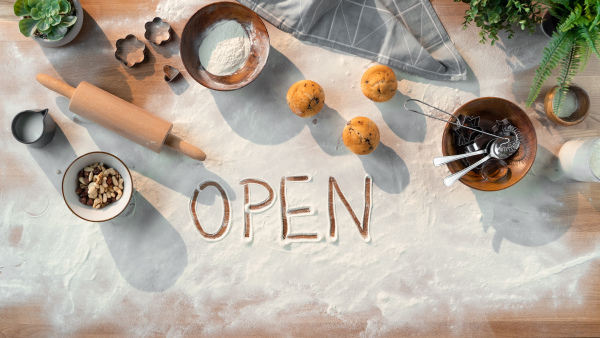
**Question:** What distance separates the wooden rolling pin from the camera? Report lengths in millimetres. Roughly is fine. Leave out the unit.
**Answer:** 866

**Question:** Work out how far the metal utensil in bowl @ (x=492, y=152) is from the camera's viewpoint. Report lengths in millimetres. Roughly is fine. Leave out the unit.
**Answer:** 823

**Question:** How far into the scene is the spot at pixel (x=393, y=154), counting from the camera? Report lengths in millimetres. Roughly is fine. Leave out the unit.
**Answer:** 921

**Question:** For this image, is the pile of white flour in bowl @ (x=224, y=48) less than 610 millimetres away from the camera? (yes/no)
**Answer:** No.

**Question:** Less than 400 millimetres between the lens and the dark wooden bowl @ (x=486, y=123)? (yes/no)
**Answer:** No.

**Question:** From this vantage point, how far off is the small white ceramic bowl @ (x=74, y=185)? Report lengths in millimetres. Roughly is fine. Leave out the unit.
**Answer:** 881

